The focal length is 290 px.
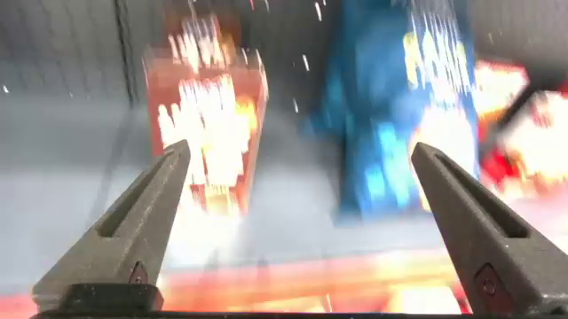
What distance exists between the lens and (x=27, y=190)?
0.274 m

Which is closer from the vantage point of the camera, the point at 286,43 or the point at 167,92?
the point at 167,92

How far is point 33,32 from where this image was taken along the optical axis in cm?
32.3

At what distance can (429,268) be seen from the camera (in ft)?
0.988

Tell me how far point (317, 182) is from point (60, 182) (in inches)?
10.80

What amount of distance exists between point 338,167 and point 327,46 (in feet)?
0.550

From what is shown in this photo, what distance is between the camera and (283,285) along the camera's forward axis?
0.254 metres

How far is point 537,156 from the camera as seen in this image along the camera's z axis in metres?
0.390

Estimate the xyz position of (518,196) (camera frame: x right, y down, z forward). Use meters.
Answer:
(0.337, 0.054, 0.410)

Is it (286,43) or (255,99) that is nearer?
(255,99)

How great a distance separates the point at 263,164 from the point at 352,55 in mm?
168

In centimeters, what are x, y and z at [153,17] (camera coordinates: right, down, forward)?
(-14.8, -16.1, 32.6)

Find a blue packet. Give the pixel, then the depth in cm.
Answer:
[390,115], 30.9 cm

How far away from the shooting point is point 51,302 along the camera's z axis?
0.058 m

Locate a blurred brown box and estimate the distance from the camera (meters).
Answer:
[209,115], 0.237 meters

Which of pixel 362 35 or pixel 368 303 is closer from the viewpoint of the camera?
pixel 368 303

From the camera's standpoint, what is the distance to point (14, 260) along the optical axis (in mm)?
228

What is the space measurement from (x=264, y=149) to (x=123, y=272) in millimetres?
323

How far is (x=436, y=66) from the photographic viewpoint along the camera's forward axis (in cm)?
31.5
